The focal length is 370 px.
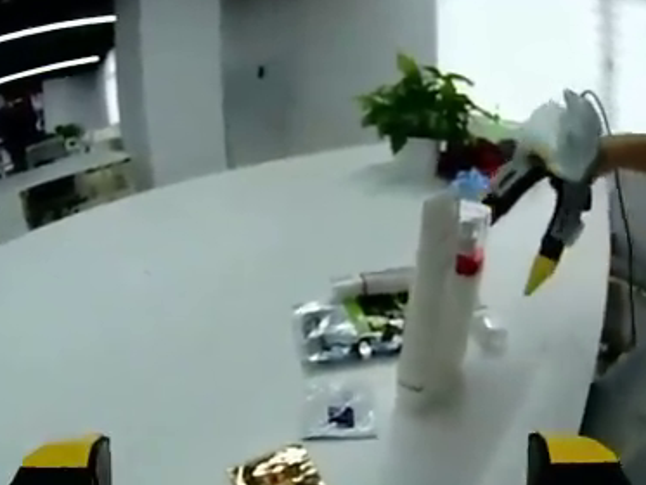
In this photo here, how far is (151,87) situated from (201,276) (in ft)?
7.886

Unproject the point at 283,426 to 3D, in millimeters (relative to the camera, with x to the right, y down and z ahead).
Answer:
(-32, 151, 273)

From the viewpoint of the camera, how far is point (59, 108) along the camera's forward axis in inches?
155.42

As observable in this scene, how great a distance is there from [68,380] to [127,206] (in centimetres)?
69.2

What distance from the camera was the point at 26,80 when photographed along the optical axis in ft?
11.166

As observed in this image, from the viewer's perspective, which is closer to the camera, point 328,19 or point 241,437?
point 241,437

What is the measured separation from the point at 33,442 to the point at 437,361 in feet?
1.224

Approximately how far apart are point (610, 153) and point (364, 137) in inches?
99.61

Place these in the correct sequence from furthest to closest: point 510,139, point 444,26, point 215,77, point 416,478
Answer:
point 215,77
point 444,26
point 510,139
point 416,478

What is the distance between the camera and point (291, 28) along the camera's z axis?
2.718 meters

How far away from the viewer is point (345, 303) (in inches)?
17.42

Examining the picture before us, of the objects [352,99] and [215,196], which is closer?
[215,196]

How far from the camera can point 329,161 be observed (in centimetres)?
134.9

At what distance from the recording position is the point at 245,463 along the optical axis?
0.779ft

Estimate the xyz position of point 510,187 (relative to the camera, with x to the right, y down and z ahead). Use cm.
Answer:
(20.1, -6.3, 35.7)

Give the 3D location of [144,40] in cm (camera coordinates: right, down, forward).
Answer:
(-124.6, -149.7, 212.9)

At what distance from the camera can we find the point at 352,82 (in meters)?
2.594

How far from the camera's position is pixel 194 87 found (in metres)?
2.576

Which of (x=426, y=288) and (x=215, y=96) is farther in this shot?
(x=215, y=96)

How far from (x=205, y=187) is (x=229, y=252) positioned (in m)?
0.501

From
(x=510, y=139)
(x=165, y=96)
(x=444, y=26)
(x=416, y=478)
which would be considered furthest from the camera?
(x=165, y=96)

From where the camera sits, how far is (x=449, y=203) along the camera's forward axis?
229 mm

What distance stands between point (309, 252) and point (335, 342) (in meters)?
0.238
